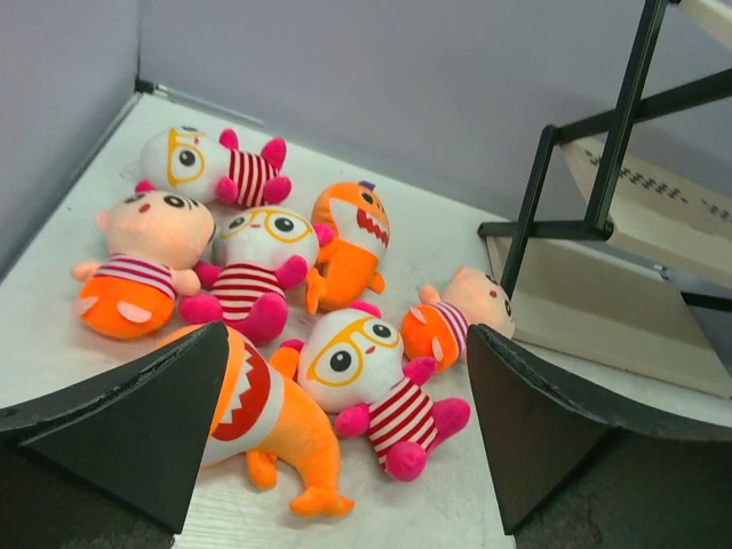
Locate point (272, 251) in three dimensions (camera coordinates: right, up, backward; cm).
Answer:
(-10.1, 3.2, -50.1)

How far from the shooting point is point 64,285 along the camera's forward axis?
0.47 m

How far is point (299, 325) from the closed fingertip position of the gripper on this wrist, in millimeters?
410

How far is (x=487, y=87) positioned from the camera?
2.424 ft

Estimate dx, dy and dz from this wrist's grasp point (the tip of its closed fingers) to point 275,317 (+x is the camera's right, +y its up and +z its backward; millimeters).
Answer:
(-84, -21, -302)

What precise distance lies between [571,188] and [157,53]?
79.2cm

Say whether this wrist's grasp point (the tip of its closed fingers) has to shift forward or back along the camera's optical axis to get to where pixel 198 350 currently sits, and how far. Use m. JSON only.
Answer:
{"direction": "back", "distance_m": 0.027}

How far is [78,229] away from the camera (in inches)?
20.56

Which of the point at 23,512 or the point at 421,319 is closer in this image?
the point at 23,512

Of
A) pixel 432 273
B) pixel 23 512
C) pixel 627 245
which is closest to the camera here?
pixel 23 512

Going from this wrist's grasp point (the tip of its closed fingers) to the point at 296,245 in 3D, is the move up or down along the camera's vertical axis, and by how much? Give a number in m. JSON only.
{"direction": "up", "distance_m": 0.056}

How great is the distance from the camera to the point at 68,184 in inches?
22.75

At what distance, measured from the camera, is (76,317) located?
45.6 centimetres

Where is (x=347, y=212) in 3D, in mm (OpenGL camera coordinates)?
(-21, 87, -584)

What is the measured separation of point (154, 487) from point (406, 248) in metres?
0.64

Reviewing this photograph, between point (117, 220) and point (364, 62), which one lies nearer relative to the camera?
point (117, 220)

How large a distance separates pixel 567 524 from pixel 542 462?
1.2 cm

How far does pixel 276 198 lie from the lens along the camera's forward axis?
0.60 meters

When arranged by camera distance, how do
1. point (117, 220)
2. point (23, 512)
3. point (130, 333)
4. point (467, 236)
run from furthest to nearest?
1. point (467, 236)
2. point (117, 220)
3. point (130, 333)
4. point (23, 512)

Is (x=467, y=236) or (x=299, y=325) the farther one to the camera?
(x=467, y=236)

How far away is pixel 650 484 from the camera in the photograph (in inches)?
2.11

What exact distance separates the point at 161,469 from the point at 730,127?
1014mm

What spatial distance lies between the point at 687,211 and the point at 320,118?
0.60 metres

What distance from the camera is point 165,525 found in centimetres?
10.3

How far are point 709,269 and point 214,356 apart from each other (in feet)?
2.08

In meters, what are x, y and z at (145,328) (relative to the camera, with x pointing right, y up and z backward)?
(-0.209, -0.047, -0.430)

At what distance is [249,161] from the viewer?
60.7 cm
